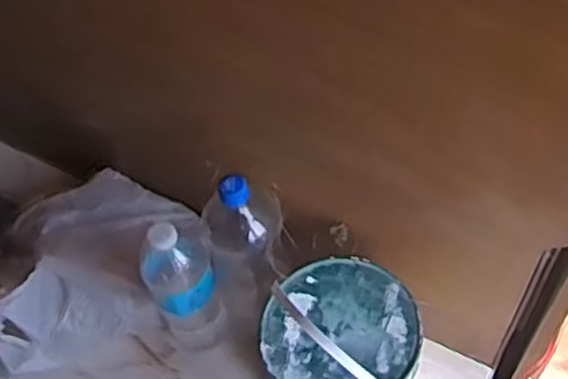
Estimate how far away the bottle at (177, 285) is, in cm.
86.2
